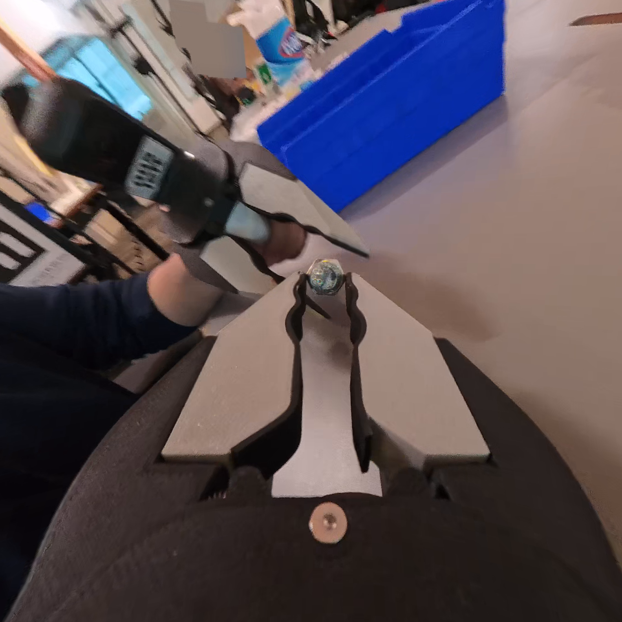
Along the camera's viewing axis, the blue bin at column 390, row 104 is 332 mm out.
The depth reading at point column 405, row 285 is 261 mm.
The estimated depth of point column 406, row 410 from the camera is 72 mm.
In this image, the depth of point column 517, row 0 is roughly 543 mm.
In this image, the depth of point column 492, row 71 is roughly 345 mm.
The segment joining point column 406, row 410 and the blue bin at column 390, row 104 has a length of 364 mm.
